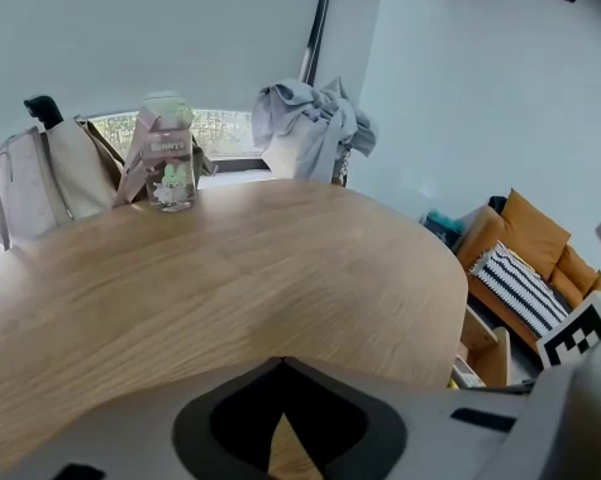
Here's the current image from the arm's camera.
distance camera to the spot at pixel (139, 340): 10.5 cm
Distance (the spot at pixel (303, 114), the spot at pixel (251, 197)): 37.5 cm
the spot at pixel (299, 259) camera depth: 23.6 cm
the spot at pixel (251, 197) distance from viewpoint: 37.7 cm
the spot at pixel (438, 330) to the spot at pixel (299, 364) dist: 19.2 cm
the spot at pixel (438, 330) z distance from camera: 18.3 cm
